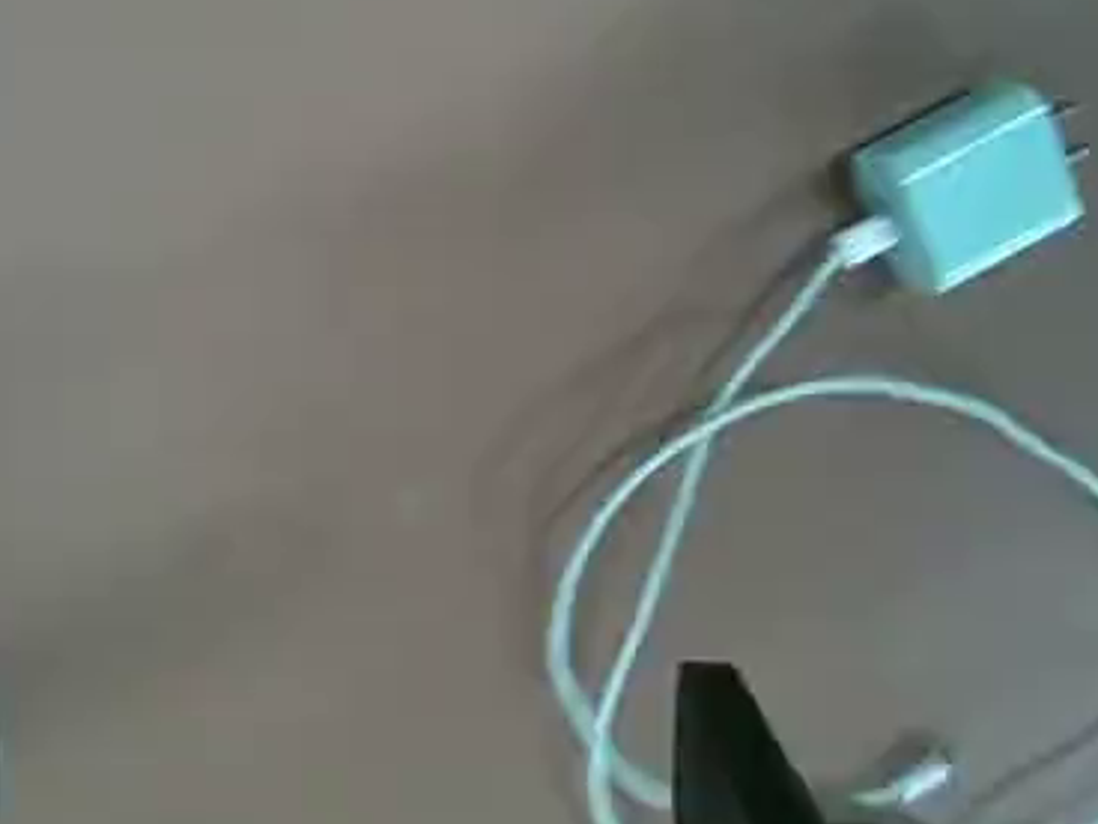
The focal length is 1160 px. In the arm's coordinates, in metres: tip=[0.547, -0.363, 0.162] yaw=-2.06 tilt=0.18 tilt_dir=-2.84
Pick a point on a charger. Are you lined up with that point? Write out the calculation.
Charger: pixel (974, 195)
Spot straight below the gripper: (304, 338)
Gap right in the image ≈ 0.175 m
Gap up in the image ≈ 0.040 m
Image right, in the arm's axes = (cos(yaw), sin(yaw)) = (cos(-2.06), sin(-2.06)) = (-0.470, -0.883)
Image up, in the arm's axes = (-sin(yaw), cos(yaw)) = (0.883, -0.470)
Move = gap right × image right + gap up × image up = 0.175 × (-0.470, -0.883) + 0.040 × (0.883, -0.470) = (-0.047, -0.173) m
Goal = tip + move = (0.547, -0.363) + (-0.047, -0.173) = (0.500, -0.536) m
Distance to move = √((-0.047)² + (-0.173)²) = 0.179 m
Lined up (within 0.02 m)? 0.179 ≥ 0.02, so no
